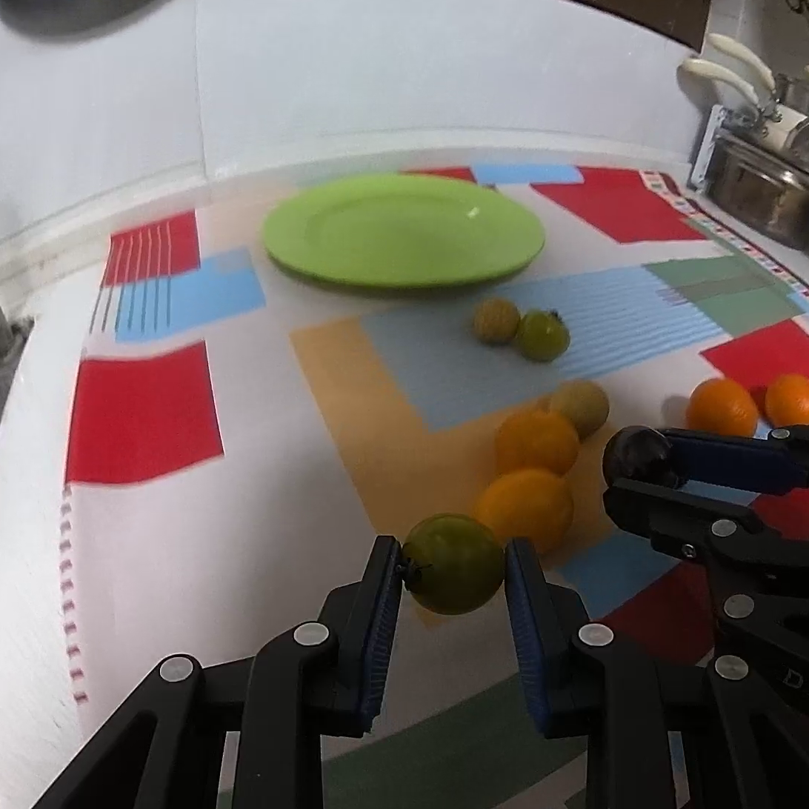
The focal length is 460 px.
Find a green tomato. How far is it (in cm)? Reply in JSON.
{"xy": [455, 564], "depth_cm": 10.7}
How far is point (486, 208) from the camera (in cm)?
36.3
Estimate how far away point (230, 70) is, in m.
0.267
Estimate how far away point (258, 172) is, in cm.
34.6
